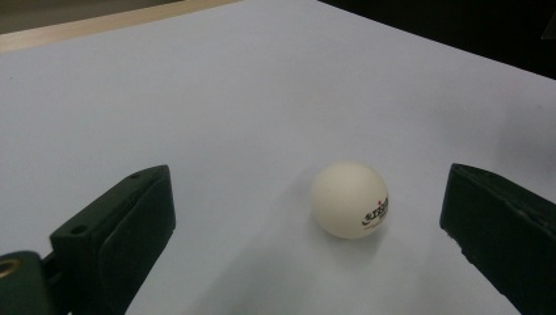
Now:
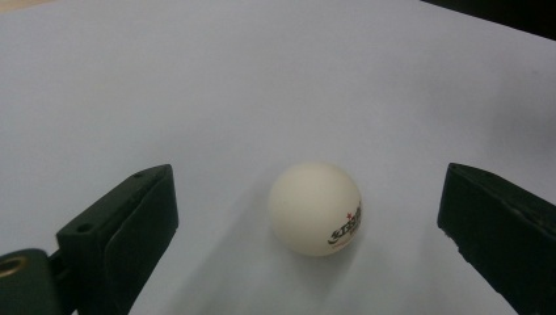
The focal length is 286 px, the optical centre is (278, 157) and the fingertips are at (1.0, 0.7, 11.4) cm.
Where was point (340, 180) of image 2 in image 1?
[371, 175]
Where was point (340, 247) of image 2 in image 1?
[370, 230]
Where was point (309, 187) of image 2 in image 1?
[347, 178]
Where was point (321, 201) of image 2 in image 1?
[357, 189]
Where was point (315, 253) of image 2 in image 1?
[349, 236]
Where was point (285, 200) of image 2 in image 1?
[327, 188]
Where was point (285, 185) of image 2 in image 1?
[326, 178]
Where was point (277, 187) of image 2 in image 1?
[318, 181]
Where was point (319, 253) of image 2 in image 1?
[352, 236]
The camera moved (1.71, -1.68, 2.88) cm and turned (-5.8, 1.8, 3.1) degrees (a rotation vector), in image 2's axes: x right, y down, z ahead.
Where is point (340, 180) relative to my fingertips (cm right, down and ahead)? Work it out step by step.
In image 1: (371, 175)
Lens distortion: small
With the camera's turn undone = (371, 175) rotated by (5.8, -1.8, -3.1) degrees = (361, 141)
Shift in y = 141 - 180 = -39 px
Pixels from centre = 141 - 157 = -16 px
Depth = (focal length · move down - pixels from centre · move ahead) / shift = (286 · (-1.68) - (-16) · 2.88) / (-39) = (-480.48 - (-46.08)) / (-39) = -434.4 / (-39) = 11.1 cm
Right of the camera = (x - centre x) · depth / focal length = (340 - 278) · 11.1 / 286 = 2.4 cm
Down from the camera = (y - centre y) · depth / focal length = (180 - 157) · 11.1 / 286 = 0.9 cm
From the fingertips = (right, down, depth) - fingertips = (2.4, 0.9, 11.1) - (1.0, 0.7, 11.4) = (1.4, 0.2, -0.3) cm
Between the fingers? yes
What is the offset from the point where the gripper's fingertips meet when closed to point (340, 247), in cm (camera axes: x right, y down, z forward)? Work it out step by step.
In image 1: (370, 230)
Lens distortion: small
With the camera's turn undone = (370, 230) rotated by (5.8, -1.8, -3.1) degrees = (361, 195)
Shift in y = 195 - 247 = -52 px
Pixels from centre = 195 - 157 = 38 px
Depth = (focal length · move down - pixels from centre · move ahead) / shift = (286 · (-1.68) - 38 · 2.88) / (-52) = (-480.48 - 109.44) / (-52) = -589.92 / (-52) = 11.3 cm
Right of the camera = (x - centre x) · depth / focal length = (340 - 278) · 11.3 / 286 = 2.4 cm
Down from the camera = (y - centre y) · depth / focal length = (247 - 157) · 11.3 / 286 = 3.6 cm
From the fingertips = (right, down, depth) - fingertips = (2.4, 3.6, 11.3) - (1.0, 0.7, 11.4) = (1.4, 2.9, -0.1) cm
Between the fingers? no
